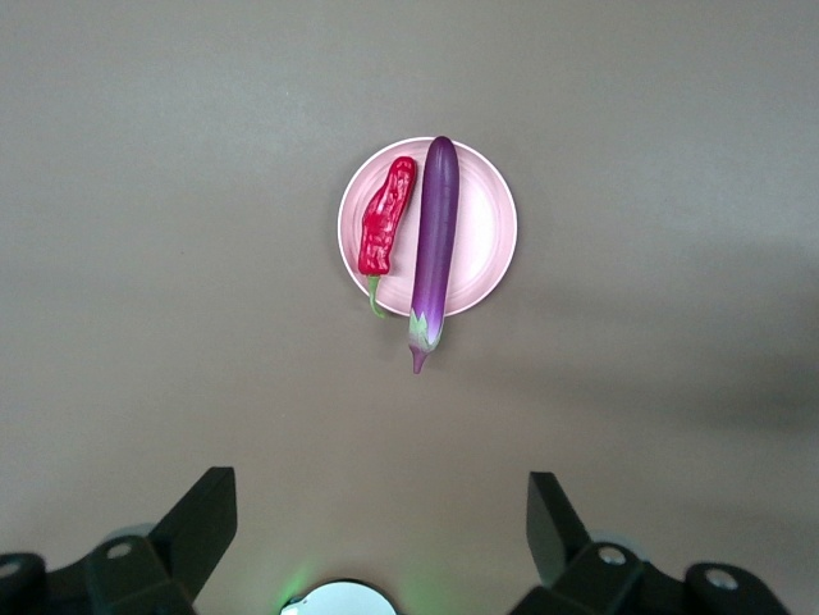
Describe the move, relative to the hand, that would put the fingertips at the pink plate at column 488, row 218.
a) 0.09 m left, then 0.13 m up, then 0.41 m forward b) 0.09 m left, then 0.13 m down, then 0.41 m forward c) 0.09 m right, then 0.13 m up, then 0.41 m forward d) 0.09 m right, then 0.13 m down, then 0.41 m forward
c
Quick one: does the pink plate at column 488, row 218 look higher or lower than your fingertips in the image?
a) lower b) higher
b
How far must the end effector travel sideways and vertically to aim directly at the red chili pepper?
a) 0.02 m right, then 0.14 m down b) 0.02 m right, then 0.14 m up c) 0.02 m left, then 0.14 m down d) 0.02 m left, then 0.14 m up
d
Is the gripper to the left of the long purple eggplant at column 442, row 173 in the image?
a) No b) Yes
b
